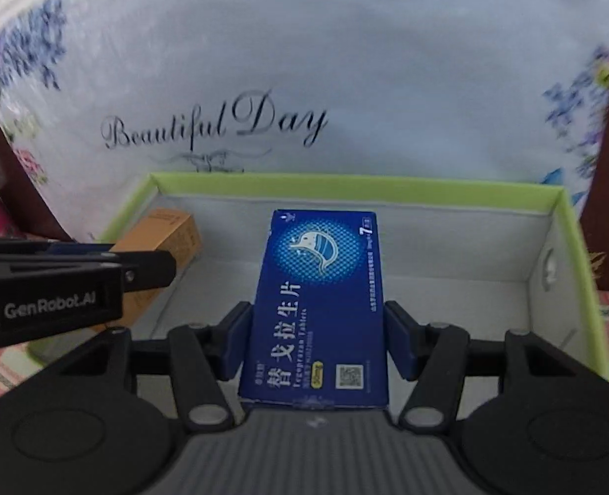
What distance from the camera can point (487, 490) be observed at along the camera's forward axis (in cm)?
4.0

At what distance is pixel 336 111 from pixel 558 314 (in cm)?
15.8

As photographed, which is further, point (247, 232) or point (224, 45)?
point (247, 232)

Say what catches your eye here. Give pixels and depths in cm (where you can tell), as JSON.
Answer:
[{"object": "gold carton", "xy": [165, 245]}, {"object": "flat blue tablet box", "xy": [323, 310], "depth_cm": 13.3}]

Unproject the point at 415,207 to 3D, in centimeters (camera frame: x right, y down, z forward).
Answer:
(6.4, -2.2, 20.4)

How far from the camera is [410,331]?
104mm

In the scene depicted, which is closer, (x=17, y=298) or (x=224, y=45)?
(x=17, y=298)

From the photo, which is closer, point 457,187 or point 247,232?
point 457,187

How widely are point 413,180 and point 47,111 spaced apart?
0.286m

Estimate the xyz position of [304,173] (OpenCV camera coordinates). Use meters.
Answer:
(0.000, -0.044, 0.216)

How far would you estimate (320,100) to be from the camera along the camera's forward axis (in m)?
0.179

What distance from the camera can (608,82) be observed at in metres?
0.121

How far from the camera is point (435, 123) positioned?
171mm

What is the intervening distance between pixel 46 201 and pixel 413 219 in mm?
373

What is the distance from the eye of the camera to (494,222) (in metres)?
0.195

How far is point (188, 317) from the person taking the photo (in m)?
0.273

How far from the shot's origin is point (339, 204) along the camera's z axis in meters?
0.219

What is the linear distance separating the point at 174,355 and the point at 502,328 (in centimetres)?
21.2
